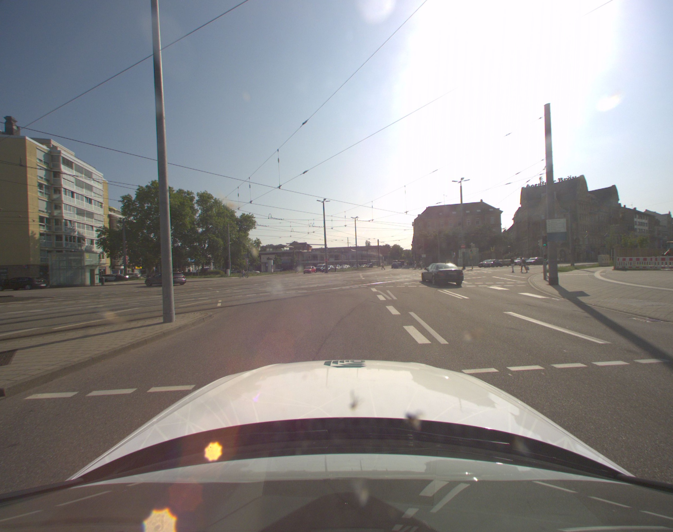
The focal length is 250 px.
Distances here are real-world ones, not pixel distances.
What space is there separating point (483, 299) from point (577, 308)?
2.87 meters

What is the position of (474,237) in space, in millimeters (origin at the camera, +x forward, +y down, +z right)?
(70049, -7368, 37001)

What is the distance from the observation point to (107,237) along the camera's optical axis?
152ft

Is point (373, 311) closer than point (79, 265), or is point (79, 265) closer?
point (373, 311)

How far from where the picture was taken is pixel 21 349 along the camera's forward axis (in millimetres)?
4671

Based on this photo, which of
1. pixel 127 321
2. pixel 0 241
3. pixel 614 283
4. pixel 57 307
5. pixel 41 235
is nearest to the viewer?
pixel 127 321

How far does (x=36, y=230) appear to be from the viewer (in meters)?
40.1

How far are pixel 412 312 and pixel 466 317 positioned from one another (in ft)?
5.02

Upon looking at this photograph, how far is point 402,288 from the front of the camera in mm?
14535

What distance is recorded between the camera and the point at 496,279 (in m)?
19.8

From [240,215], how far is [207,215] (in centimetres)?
1681

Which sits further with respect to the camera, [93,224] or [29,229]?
[93,224]

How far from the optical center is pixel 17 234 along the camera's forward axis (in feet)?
126

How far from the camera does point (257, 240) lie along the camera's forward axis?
7259 cm

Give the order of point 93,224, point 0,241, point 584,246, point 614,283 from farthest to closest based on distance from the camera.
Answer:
point 584,246 → point 93,224 → point 0,241 → point 614,283

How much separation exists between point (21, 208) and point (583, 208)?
432ft

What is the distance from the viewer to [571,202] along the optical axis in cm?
7921

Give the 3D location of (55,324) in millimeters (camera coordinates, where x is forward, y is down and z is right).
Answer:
(7553, 1780, -8559)

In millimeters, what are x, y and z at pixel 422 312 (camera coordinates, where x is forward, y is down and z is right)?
(8111, 1511, 2603)

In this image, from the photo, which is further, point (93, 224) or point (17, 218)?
point (93, 224)

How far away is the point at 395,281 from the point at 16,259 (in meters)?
57.0

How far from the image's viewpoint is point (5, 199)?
125 feet

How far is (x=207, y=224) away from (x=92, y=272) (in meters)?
23.3
